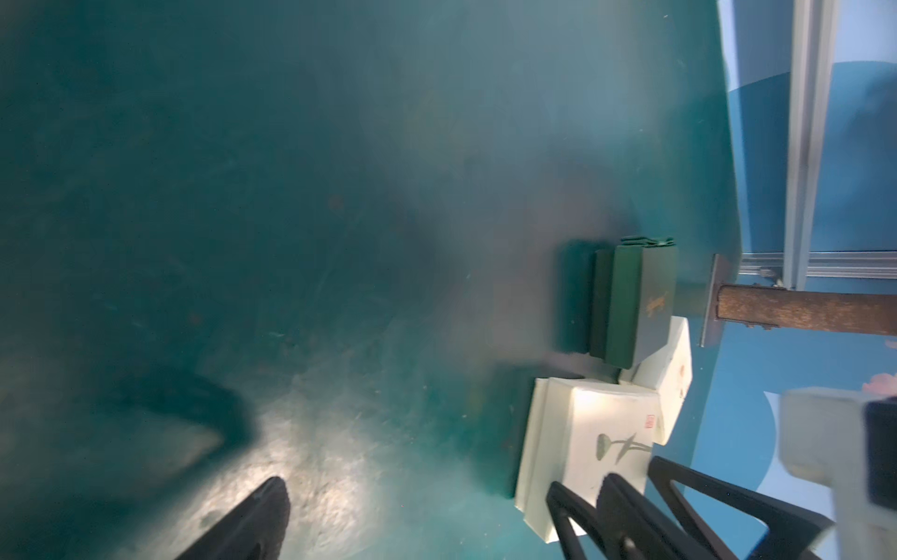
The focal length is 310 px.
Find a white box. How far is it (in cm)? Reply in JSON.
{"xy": [590, 426], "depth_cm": 18.8}
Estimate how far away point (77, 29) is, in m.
0.071
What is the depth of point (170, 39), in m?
0.081
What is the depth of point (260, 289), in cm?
10.1
